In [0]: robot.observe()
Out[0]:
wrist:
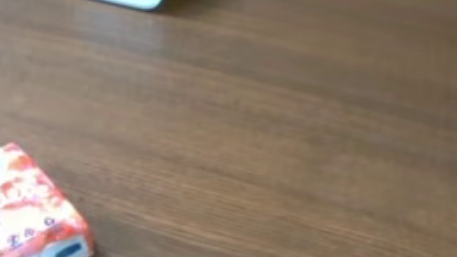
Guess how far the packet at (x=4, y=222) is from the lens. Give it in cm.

25.9 centimetres

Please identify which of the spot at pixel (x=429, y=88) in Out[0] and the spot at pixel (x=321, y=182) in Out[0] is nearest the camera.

the spot at pixel (x=321, y=182) in Out[0]

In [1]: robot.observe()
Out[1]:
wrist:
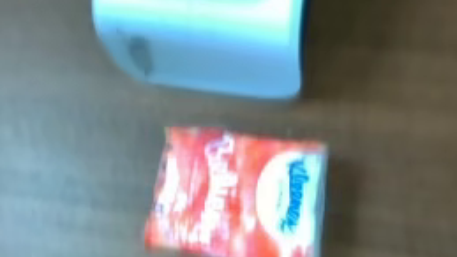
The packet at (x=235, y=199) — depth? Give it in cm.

23.5 centimetres

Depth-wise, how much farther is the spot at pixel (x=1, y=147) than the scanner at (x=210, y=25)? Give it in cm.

7.3 centimetres

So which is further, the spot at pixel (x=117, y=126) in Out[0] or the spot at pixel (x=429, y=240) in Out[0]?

the spot at pixel (x=117, y=126) in Out[0]

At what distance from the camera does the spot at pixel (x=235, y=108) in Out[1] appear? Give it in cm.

27.8 centimetres

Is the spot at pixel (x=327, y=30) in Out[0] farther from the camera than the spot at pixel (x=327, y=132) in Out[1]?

yes

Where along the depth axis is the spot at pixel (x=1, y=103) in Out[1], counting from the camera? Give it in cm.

30.5 centimetres

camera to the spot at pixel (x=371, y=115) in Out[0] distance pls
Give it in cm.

38.9 centimetres

